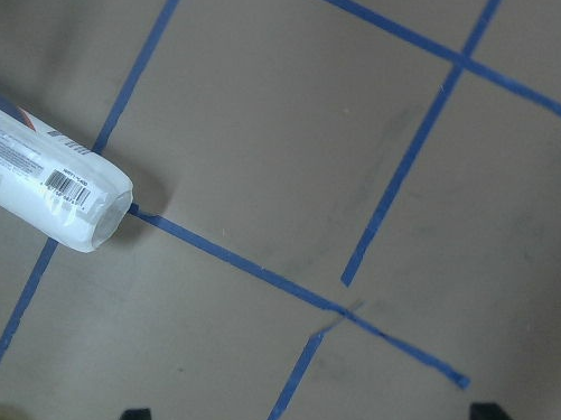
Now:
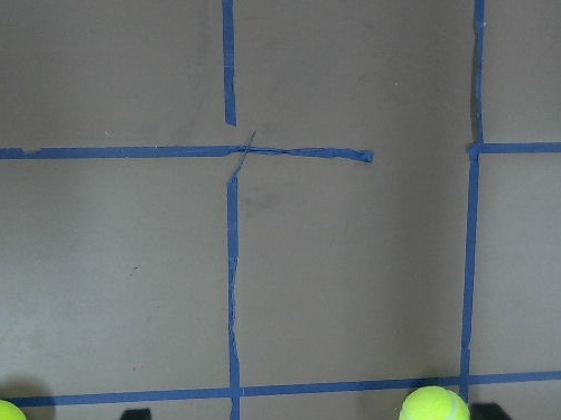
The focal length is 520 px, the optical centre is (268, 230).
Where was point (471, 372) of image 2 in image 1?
out of view
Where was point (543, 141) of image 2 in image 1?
out of view
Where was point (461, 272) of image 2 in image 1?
out of view
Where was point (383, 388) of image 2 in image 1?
out of view
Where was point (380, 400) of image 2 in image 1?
out of view
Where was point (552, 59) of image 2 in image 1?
out of view
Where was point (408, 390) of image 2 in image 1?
out of view
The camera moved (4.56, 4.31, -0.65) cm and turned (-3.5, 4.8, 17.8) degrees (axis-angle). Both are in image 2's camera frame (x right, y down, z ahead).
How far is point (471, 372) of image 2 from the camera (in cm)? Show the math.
Same point in image 1: out of view, so can't triangulate
Estimated depth: about 54.7 cm
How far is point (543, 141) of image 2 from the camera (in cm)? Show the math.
Same point in image 1: out of view, so can't triangulate
Estimated depth: about 51.6 cm
